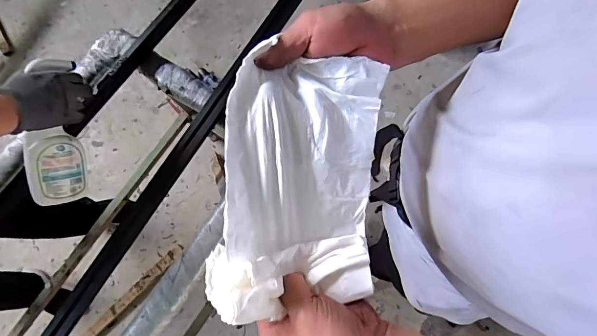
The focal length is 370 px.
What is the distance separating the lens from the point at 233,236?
0.32m

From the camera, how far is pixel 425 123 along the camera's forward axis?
42.0 cm

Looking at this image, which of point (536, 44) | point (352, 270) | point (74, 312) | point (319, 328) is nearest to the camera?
point (536, 44)

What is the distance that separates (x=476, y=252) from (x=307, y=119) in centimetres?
20.0

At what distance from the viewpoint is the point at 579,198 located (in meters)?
0.23

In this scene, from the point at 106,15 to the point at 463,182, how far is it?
1.95m

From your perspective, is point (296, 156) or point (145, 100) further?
point (145, 100)

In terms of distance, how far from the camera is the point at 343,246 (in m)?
0.36

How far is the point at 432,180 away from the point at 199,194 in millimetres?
1312

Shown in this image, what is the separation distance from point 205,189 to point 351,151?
1298 millimetres

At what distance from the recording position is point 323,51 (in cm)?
33.0

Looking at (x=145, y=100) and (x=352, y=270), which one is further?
(x=145, y=100)

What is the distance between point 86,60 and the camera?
0.84m

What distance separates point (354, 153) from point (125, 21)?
1.82 m

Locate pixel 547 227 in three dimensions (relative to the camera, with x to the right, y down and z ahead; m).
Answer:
(0.172, 0.041, 0.250)

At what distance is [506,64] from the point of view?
287mm

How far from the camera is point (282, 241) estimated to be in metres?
0.34

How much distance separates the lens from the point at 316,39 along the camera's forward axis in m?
0.33

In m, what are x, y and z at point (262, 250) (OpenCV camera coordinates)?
(-0.033, 0.074, 0.334)

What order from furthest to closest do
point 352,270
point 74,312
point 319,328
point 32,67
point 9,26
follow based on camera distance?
1. point 9,26
2. point 74,312
3. point 32,67
4. point 352,270
5. point 319,328

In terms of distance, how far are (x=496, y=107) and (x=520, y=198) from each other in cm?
7.9

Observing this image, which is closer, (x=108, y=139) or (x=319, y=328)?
(x=319, y=328)

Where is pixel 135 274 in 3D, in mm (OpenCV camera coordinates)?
(-667, 434, 1522)
